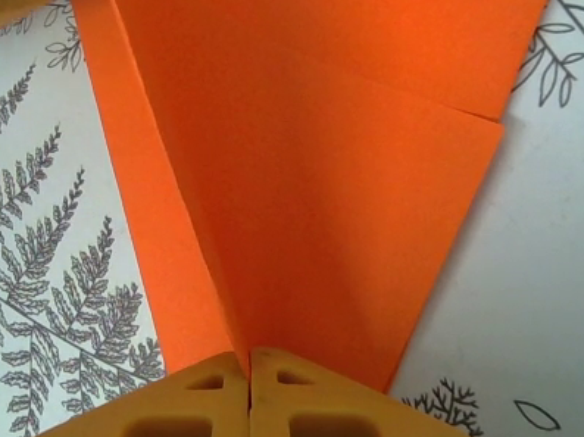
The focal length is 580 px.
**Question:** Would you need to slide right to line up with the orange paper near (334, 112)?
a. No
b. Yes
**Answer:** b

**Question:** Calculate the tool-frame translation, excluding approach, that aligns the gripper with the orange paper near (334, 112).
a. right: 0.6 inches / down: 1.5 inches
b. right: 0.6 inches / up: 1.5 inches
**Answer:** b

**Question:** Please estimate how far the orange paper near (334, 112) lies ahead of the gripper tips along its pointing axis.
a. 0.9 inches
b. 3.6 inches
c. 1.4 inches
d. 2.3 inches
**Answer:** a

